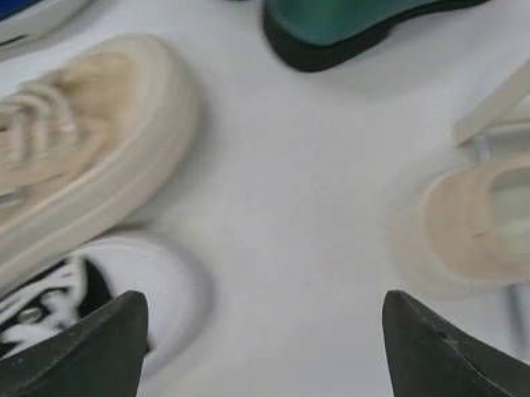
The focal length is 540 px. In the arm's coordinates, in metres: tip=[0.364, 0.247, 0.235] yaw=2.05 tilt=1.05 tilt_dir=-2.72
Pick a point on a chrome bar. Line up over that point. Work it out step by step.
Chrome bar: at (484, 148)
Spot straight below the gripper: (236, 318)
Error right in the picture: about 0.182 m
Error up in the picture: about 0.125 m
Picture right, in the arm's axes = (cos(yaw), sin(yaw)) = (cos(2.05), sin(2.05)) = (-0.461, 0.887)
Picture up, in the arm's axes = (-sin(yaw), cos(yaw)) = (-0.887, -0.461)
Move = error right * picture right + error up * picture up = 0.182 * (-0.461, 0.887) + 0.125 * (-0.887, -0.461) = (-0.195, 0.104) m
Target = tip + move = (0.364, 0.247) + (-0.195, 0.104) = (0.169, 0.351) m
Distance to move = sqrt((-0.195)^2 + 0.104^2) = 0.221 m
Lined up before the move (within 0.02 m)? 0.221 >= 0.02, so no
